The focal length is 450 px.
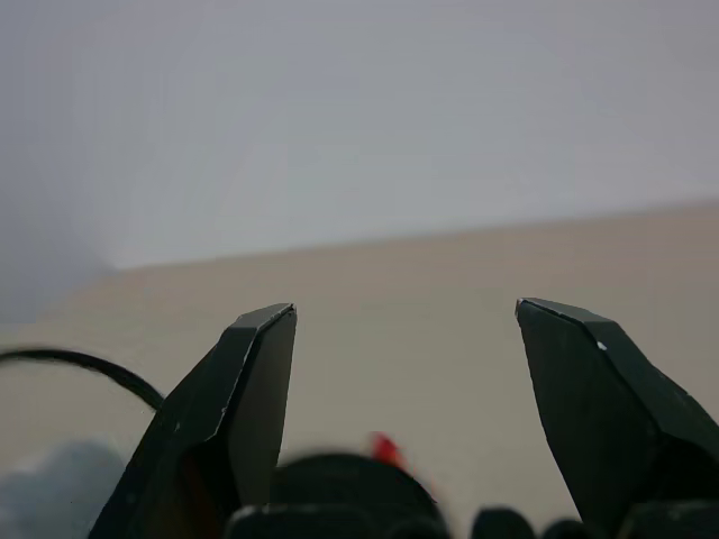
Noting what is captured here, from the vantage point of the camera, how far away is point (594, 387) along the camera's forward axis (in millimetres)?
71

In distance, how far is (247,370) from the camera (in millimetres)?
69

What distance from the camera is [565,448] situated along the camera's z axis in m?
0.080

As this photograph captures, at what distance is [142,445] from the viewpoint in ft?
0.198

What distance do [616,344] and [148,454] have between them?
73 millimetres

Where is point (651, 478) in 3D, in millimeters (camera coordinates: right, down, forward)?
(42, 30, 62)

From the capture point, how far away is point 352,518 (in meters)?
0.048

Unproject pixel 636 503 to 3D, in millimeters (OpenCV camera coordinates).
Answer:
(41, 34, 63)

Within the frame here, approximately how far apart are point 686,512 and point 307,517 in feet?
0.137

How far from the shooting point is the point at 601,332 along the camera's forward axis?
0.243 ft

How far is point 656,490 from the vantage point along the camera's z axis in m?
0.062

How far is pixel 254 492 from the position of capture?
7.0cm

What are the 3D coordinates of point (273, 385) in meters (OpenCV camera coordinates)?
(-0.015, 0.021, 0.081)

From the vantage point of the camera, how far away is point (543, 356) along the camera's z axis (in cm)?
9.0
